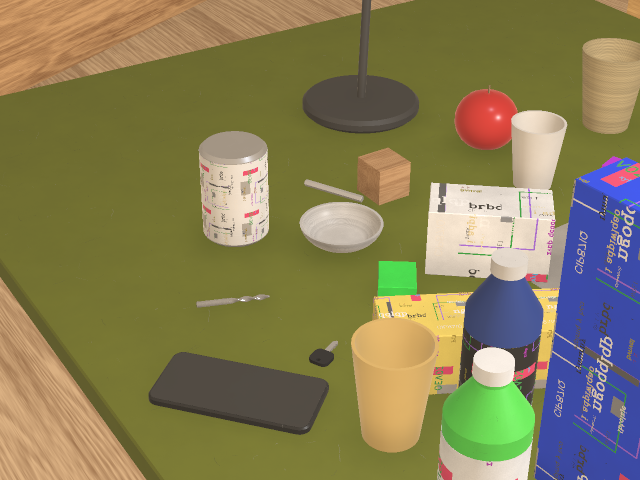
Query: Determine whether the point at (46, 27) or the bowl seen at (341, 226) is closer to the camera.
Result: bowl seen at (341, 226)
Query: Where along the depth axis is the block seen at (397, 278), counting from the camera (metres)? Round it. Number only.
Result: 1.2
Query: How much distance lies between the block seen at (397, 278) and the box seen at (488, 228), point to point (metres)? Round it. Number only.
Result: 0.1
Query: Is it the case that the box seen at (488, 228) is closer to the camera than the point at (423, 337)? Write 1 for yes and 0 for no.
Result: 0
